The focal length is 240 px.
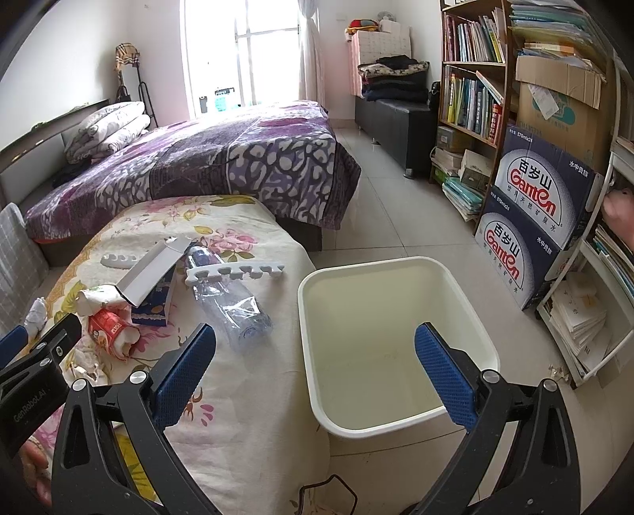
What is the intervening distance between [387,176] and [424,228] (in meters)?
0.514

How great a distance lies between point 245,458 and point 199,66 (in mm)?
3113

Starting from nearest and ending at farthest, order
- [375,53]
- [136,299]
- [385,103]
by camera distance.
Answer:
[136,299] < [385,103] < [375,53]

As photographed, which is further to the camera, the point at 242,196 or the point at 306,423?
the point at 242,196

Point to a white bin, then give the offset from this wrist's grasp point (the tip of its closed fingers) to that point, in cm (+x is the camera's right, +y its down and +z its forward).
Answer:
(396,345), offset (15.4, 13.1, 30.8)

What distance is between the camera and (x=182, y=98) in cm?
194.8

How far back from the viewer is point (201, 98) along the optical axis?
2104 millimetres

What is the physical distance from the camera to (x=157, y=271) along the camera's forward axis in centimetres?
28.4

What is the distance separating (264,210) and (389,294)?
336 millimetres

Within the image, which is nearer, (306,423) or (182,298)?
(306,423)

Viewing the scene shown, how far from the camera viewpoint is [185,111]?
6.742 feet

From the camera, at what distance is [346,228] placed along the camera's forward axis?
2.899 feet

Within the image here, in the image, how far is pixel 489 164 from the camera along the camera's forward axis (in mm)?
752

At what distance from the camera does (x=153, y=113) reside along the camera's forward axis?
1.964 metres

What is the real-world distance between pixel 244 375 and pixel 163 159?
0.692 m

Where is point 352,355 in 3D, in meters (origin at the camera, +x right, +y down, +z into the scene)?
(0.065, 0.178, 0.426)

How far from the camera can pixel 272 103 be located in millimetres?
1532

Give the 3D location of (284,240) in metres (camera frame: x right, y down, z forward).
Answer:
(-0.056, -0.032, 0.418)
